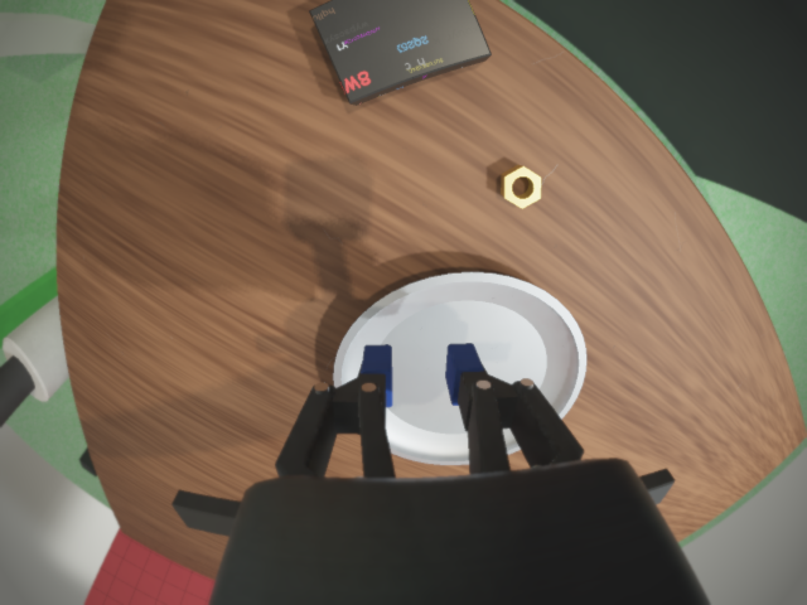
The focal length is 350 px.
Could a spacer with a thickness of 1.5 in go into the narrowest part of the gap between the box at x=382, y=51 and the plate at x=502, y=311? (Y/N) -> Y
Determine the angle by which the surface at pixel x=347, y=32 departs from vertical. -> 90°
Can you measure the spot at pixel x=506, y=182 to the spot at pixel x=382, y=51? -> 2.9 in
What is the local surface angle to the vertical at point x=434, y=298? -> 67°
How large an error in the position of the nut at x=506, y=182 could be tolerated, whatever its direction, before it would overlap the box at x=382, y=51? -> 1.9 in
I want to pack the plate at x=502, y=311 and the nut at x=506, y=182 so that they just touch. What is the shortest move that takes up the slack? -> 1.2 in
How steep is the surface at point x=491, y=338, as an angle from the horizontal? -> 0°
